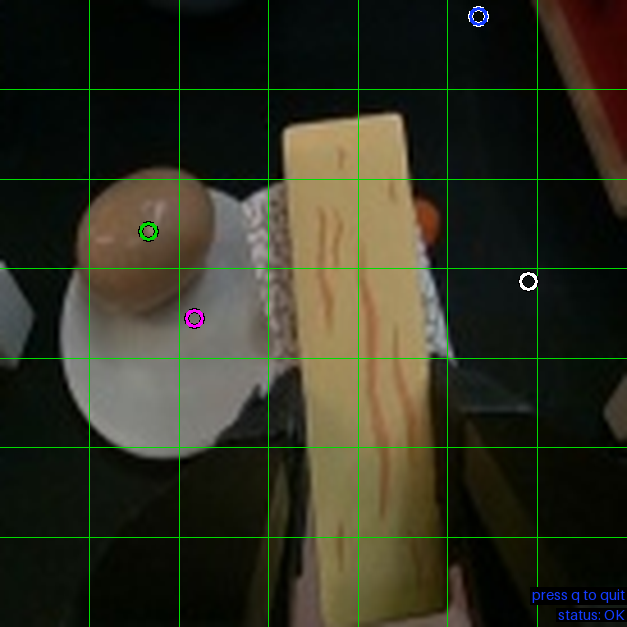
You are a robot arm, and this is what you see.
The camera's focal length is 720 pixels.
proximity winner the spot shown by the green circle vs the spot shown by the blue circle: the spot shown by the green circle
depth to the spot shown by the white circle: 32.0 cm
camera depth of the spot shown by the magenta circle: 30.8 cm
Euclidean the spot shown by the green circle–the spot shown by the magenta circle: 3.7 cm
